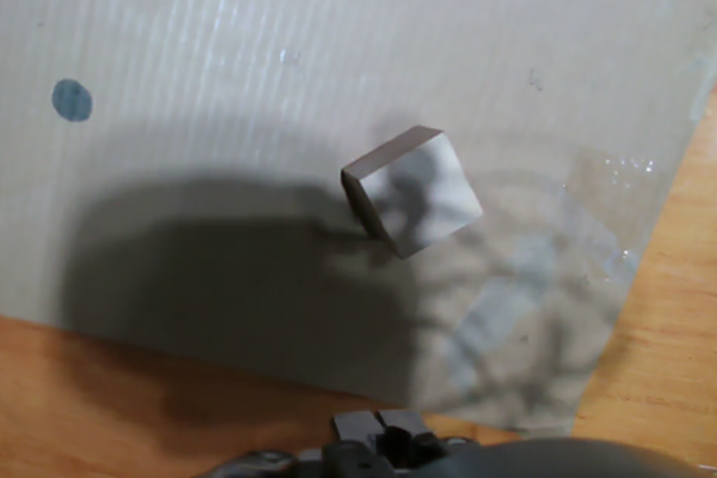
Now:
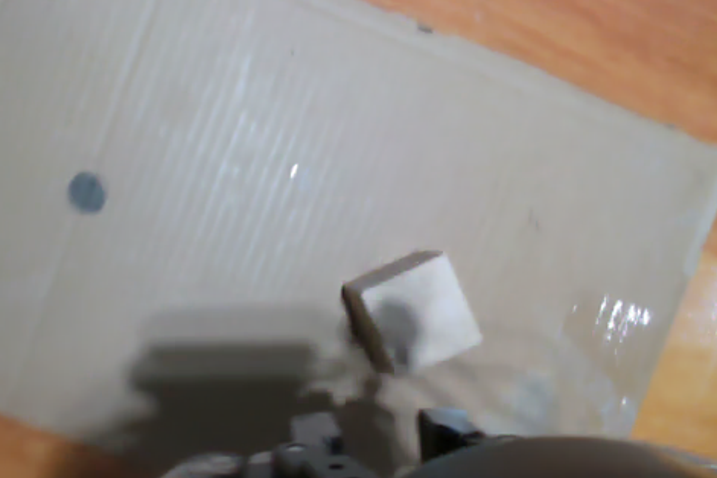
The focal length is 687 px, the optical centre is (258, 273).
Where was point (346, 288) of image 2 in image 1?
[345, 173]
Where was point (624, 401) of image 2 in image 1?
[627, 252]
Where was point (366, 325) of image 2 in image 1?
[366, 209]
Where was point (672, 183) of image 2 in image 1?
[681, 24]
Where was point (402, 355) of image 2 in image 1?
[405, 235]
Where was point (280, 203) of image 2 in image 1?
[272, 89]
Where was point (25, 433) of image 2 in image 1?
[52, 336]
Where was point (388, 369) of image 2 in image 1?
[392, 250]
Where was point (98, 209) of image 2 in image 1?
[85, 116]
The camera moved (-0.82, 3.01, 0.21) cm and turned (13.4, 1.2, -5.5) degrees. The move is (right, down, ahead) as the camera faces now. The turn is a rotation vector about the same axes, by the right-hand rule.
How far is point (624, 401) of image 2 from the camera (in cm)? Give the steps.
In image 1: (627, 252)
Lens distortion: small
With the camera's turn undone = (627, 252) rotated by (-13.4, -1.2, 5.5) degrees = (611, 450)
Disparity in y = 450 - 401 = 49 px
Pixels from centre = 450 - 273 = 177 px
Depth = (focal length * move down - pixels from centre * move ahead) / disparity = (687 * 3.01 - 177 * 0.21) / 49 = (2067.87 - 37.17) / 49 = 2030.7 / 49 = 41.4 cm
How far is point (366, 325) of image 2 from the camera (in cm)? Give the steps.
In image 1: (366, 209)
Lens distortion: small
With the camera's turn undone = (366, 209) rotated by (-13.4, -1.2, 5.5) degrees = (350, 380)
Disparity in y = 380 - 325 = 55 px
Pixels from centre = 380 - 273 = 107 px
Depth = (focal length * move down - pixels from centre * move ahead) / disparity = (687 * 3.01 - 107 * 0.21) / 55 = (2067.87 - 22.47) / 55 = 2045.4 / 55 = 37.2 cm
